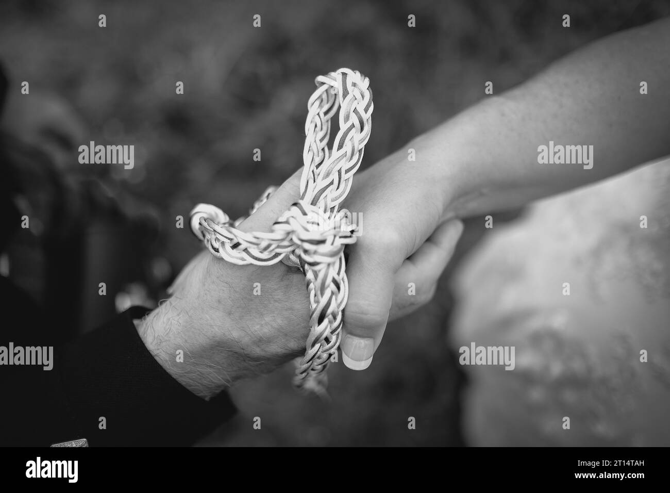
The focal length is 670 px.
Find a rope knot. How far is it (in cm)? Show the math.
Location: (308, 216)
Edge pixels: (295, 385), (340, 68)
Span in pixels = √((340 − 295)² + (385 − 68)²) = 320 px
Actual span ≈ 20.0 cm
Depth = focal length × actual span ÷ span in pixels = 670 × 20.0 ÷ 320 = 41.9 cm
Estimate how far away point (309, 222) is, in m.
0.40
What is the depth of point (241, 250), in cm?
42.0
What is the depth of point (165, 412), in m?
0.47
